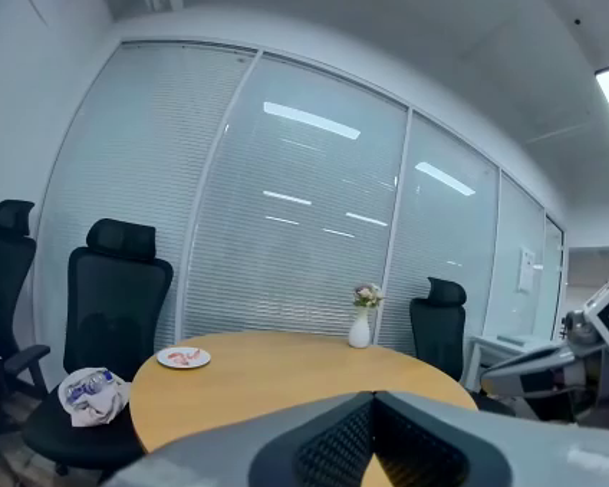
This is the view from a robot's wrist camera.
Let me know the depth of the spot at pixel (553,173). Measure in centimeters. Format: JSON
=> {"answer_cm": 178.2}
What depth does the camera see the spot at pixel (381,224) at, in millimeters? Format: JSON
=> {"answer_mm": 1242}
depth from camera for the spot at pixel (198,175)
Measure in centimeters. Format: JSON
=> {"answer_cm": 112.0}
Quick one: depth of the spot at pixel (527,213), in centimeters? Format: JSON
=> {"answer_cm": 155.8}
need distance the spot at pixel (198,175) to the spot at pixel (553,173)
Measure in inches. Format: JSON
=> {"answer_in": 160.4}
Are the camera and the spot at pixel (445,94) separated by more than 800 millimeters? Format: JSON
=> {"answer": true}
